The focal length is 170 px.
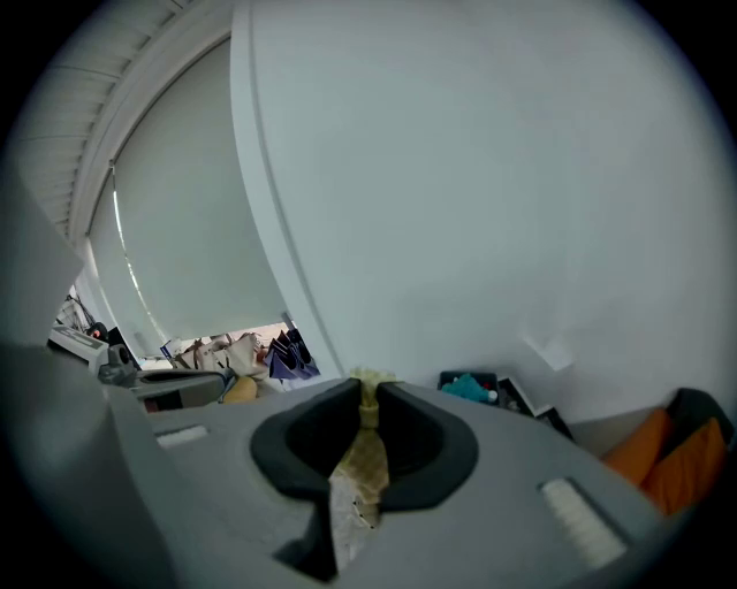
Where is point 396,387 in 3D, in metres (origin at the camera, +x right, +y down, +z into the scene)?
(0.015, 0.055, 0.097)

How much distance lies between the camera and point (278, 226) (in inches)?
19.80

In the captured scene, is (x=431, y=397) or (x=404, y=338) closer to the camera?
(x=431, y=397)

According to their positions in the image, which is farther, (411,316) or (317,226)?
(411,316)

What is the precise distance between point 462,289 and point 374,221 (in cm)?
38.3

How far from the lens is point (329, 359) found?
704 millimetres

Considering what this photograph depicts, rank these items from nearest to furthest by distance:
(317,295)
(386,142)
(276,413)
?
(276,413), (386,142), (317,295)

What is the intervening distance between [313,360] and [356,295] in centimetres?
36.3

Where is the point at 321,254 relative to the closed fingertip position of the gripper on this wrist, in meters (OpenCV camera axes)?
(-0.156, -0.189, 0.450)

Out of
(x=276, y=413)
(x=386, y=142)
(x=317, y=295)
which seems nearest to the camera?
(x=276, y=413)

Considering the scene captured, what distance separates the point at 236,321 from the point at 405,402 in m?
1.14

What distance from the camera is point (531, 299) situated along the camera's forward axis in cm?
58.1

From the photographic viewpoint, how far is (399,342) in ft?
2.24

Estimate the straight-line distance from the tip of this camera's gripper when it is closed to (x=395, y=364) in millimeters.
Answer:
683

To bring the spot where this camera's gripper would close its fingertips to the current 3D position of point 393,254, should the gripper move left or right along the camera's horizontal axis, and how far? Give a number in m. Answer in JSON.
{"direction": "right", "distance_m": 0.079}

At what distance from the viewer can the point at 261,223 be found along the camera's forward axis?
19.63 inches

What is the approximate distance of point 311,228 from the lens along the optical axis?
20.59 inches

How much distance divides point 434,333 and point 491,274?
0.31 metres

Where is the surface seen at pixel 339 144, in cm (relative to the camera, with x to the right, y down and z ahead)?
(-9.4, -45.0, 41.5)

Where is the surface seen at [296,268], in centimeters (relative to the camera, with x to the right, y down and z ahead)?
(-25.3, -9.2, 56.1)

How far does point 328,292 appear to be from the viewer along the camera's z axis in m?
0.61

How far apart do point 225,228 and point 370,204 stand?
0.71 meters

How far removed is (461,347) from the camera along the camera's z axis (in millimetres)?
685

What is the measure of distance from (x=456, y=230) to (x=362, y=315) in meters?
0.44

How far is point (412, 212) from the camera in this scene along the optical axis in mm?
488

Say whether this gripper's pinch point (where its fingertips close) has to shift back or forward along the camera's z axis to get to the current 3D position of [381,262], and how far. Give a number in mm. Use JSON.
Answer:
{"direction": "forward", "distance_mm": 451}
